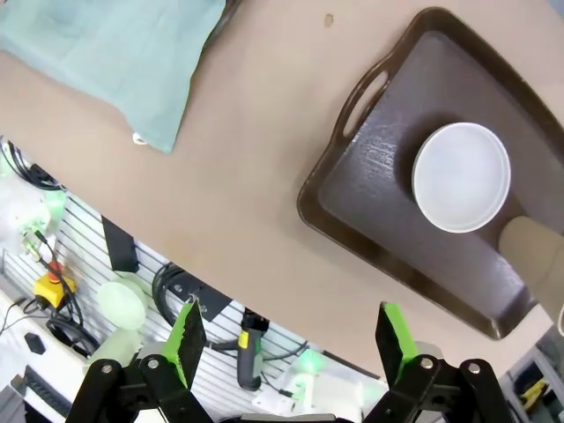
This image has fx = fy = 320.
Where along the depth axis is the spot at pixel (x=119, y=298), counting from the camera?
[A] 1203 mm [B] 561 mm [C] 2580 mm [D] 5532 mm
B
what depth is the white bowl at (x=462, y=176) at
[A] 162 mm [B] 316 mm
B
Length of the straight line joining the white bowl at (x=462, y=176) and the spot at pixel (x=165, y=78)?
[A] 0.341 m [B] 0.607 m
A
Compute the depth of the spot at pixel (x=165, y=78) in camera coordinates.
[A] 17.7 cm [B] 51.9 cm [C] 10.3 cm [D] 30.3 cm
D
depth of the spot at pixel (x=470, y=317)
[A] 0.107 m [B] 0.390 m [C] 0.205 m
B
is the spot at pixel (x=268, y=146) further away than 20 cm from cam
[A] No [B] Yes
B
